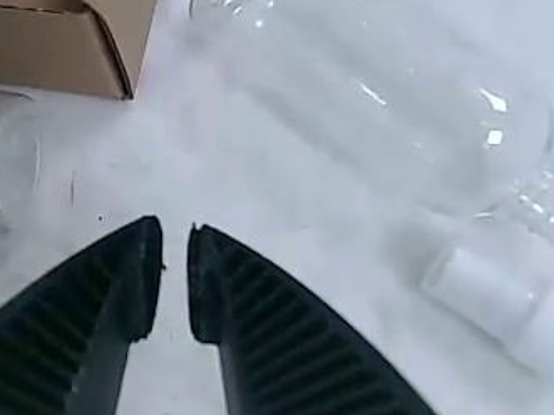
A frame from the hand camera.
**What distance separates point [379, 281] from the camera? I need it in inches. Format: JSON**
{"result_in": 8.1}

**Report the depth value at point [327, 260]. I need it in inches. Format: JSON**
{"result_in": 8.2}

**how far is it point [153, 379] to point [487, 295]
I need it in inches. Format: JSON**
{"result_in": 3.5}

